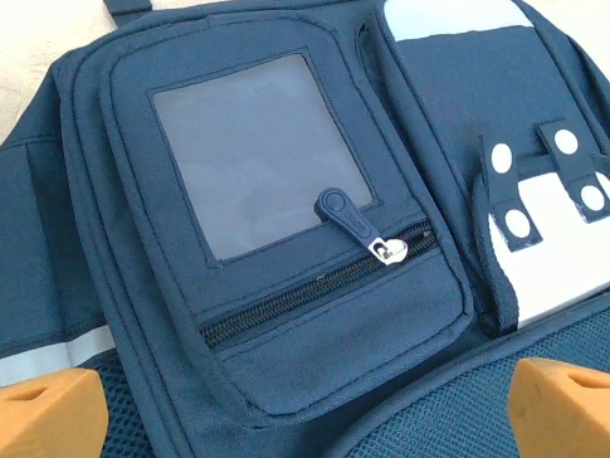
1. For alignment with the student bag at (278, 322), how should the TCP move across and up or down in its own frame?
0.9 centimeters left, 4.8 centimeters down.
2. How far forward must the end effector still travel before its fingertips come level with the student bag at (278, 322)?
7.7 centimeters forward.
